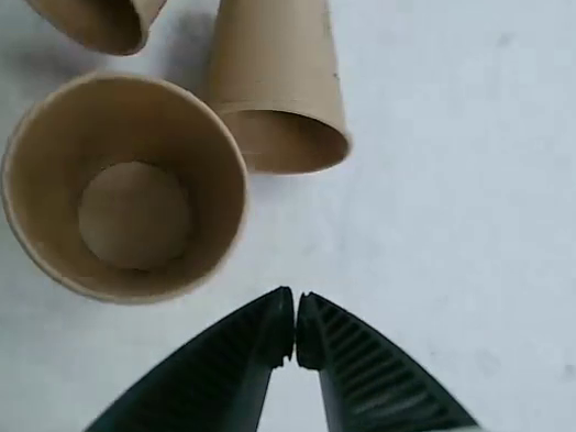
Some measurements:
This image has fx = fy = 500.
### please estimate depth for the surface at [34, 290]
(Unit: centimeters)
23.4

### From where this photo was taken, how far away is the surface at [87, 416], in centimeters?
23.9

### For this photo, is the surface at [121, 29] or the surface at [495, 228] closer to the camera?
surface at [121, 29]

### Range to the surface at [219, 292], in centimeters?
26.3

